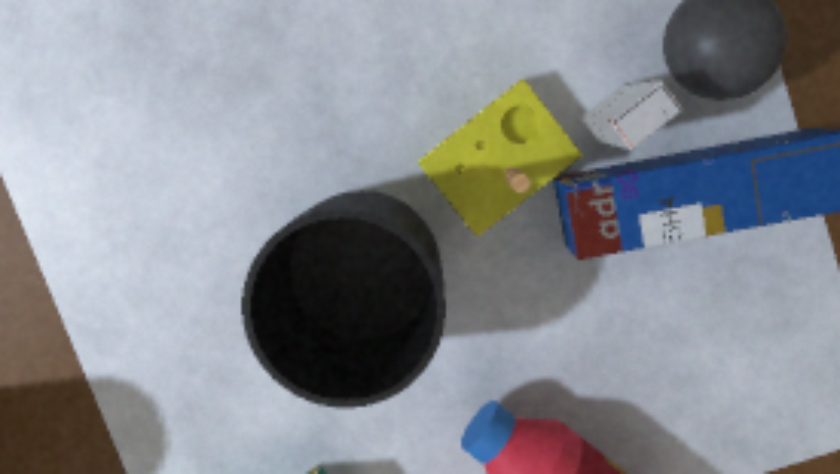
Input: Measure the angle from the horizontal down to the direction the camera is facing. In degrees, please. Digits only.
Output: 79
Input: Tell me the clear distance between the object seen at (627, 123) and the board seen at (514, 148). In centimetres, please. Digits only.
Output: 1.3
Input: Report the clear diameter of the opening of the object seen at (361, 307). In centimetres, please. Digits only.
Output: 8.3
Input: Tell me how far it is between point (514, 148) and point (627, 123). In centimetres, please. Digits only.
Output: 7.0
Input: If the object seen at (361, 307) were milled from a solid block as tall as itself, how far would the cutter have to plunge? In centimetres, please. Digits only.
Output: 7.9
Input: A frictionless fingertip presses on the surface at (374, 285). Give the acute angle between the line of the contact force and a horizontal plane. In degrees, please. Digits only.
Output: 90
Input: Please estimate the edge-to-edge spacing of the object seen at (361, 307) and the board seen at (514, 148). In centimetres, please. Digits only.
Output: 1.7
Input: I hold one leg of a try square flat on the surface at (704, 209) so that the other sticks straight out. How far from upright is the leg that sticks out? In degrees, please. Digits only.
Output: 0
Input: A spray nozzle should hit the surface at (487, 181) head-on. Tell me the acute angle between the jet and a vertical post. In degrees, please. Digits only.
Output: 1
